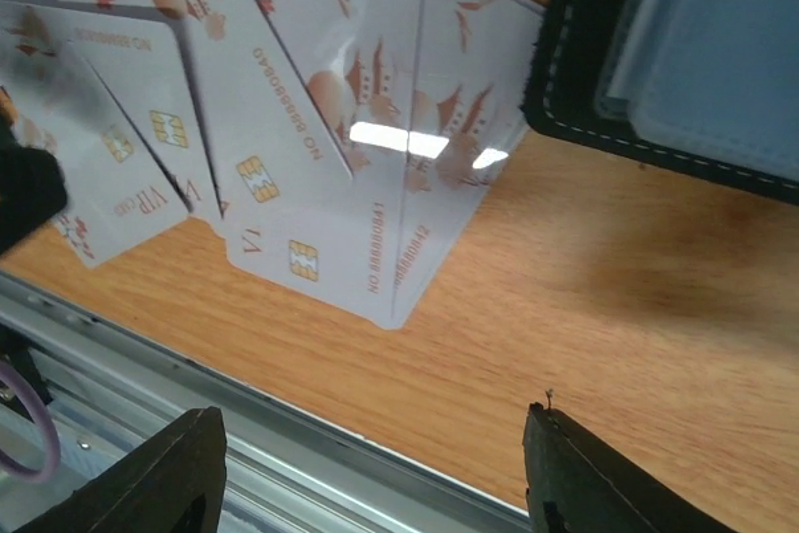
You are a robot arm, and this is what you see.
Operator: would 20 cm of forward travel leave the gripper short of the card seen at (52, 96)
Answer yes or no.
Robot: no
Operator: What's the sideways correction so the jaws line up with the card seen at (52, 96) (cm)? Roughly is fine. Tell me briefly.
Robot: Should be 10 cm left.
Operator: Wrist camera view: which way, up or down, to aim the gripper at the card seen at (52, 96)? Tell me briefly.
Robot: Camera frame says up.
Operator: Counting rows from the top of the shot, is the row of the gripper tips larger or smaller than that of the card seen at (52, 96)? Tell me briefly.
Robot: The row number is larger for the gripper tips.
